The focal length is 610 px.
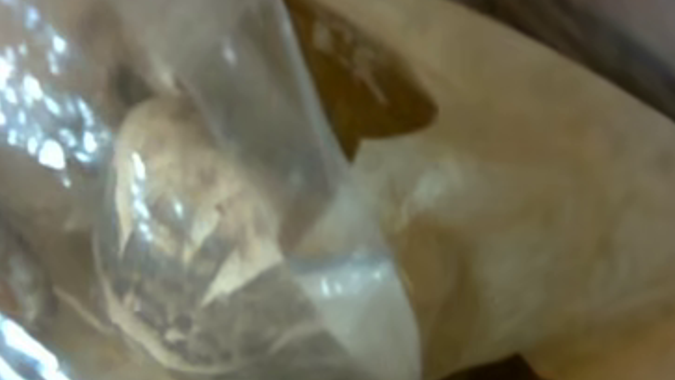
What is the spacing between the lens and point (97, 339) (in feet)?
0.42

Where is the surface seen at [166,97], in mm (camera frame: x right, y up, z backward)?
(-32, 17, -112)

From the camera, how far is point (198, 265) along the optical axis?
0.360 feet

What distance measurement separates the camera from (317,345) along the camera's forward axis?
106 millimetres

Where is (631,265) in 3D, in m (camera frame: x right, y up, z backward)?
(0.046, -0.012, -0.095)

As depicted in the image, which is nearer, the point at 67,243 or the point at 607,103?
the point at 607,103

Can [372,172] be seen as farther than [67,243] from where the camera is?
No

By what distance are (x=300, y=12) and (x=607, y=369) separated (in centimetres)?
8.0

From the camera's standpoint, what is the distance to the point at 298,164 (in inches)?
4.24

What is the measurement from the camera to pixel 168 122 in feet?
0.37

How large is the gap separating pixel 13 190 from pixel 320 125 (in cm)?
6.9

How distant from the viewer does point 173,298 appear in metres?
0.11

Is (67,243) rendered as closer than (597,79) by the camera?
No

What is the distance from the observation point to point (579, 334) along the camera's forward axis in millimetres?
100

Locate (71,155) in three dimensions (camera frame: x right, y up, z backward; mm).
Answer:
(-53, 7, -119)

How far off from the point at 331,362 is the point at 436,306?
0.02 meters

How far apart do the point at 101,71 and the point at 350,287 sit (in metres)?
0.06

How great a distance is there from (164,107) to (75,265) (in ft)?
0.13

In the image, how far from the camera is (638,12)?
0.09 meters

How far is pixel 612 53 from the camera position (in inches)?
3.72

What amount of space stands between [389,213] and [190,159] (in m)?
0.04
